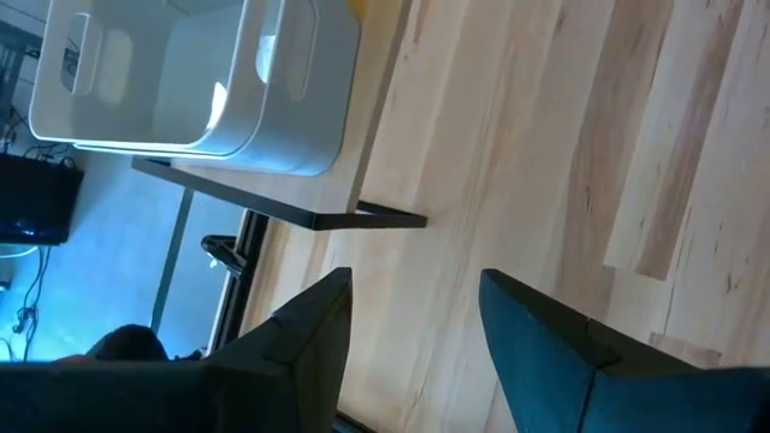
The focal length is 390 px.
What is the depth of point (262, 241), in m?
0.485
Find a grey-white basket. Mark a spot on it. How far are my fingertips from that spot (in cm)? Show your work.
Where the fingertips would meet: pixel (424, 288), depth ≈ 11.0 cm
Grey-white basket: pixel (206, 83), depth ≈ 32.2 cm
Ahead = object depth − fingertip depth = 32.2 − 11.0 = 21.2 cm
Right of the fingertips ≈ -16.1 cm
Down from the fingertips ≈ -13.3 cm
Distance = √(ahead² + right² + down²) = √(21.2² + (-16.1)² + (-13.3)²) = 29.8 cm
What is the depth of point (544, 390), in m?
0.073
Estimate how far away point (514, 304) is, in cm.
8.3
